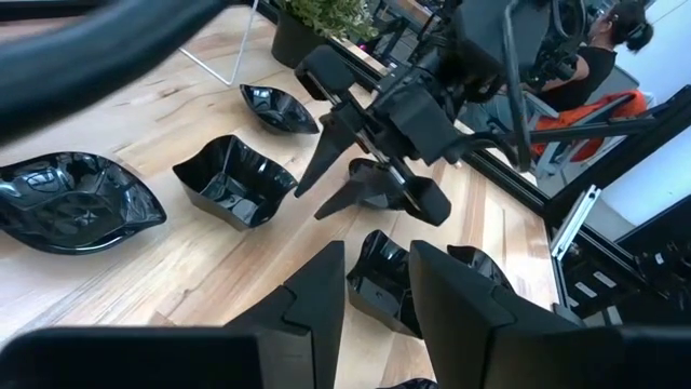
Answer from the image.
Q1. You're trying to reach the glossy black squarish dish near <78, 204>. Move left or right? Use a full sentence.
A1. Measured against the claw, the glossy black squarish dish near <78, 204> lies left.

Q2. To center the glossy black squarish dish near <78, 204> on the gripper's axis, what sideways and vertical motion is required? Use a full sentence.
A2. The in-plane displacement from the gripper axis to the glossy black squarish dish near <78, 204> amounts to 20.7 centimeters to the left and 3.5 centimeters down.

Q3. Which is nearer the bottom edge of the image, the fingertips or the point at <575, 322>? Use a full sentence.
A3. The point at <575, 322> is nearer the bottom of the image than the fingertips.

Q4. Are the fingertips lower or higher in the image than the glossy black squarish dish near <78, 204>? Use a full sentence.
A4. In the image, the fingertips appear lower than the glossy black squarish dish near <78, 204>.

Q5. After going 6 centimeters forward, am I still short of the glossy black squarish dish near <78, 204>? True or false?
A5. true

